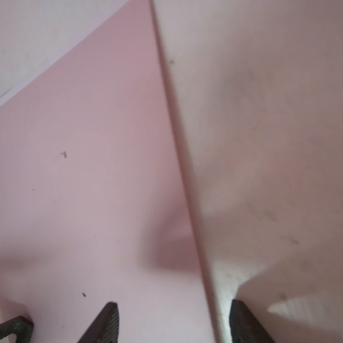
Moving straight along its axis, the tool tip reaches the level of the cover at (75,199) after 59 mm.
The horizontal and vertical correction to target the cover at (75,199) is 60 mm to the left and 22 mm up.
